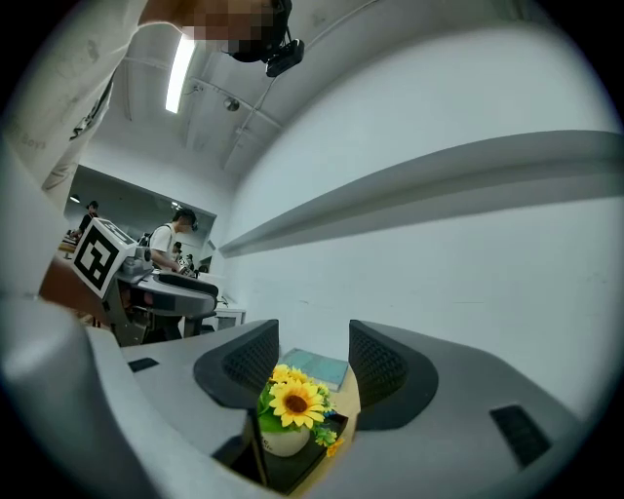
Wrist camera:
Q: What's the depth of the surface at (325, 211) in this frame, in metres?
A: 0.777 m
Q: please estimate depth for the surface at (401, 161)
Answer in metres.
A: 0.398 m
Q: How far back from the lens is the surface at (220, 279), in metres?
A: 1.383 m
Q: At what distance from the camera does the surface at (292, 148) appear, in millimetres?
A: 1114 mm
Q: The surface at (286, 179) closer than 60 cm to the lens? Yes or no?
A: no
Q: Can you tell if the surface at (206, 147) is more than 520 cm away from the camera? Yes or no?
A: no
